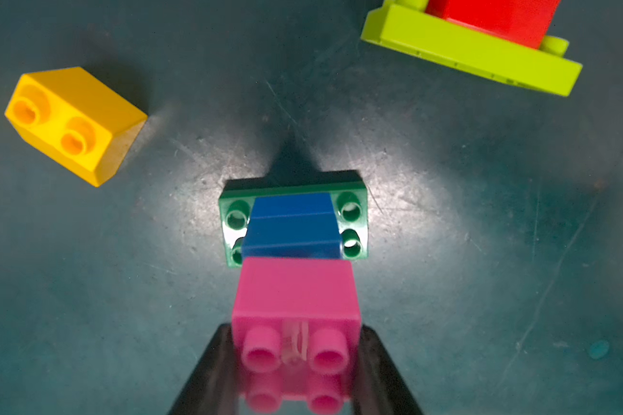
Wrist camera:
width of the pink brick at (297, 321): 3.1 centimeters
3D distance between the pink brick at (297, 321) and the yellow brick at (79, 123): 9.1 centimeters
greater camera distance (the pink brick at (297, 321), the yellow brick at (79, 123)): The yellow brick
